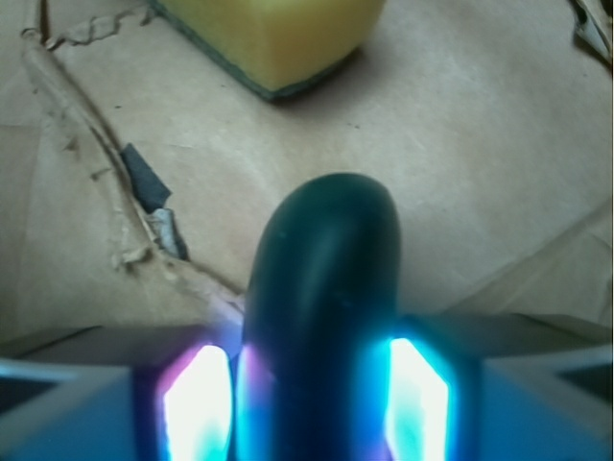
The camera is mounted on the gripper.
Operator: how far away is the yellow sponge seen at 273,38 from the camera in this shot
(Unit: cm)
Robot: 4.5 cm.
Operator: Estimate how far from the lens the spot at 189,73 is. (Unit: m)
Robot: Looks like 0.067 m.
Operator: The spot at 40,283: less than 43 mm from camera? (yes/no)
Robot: no
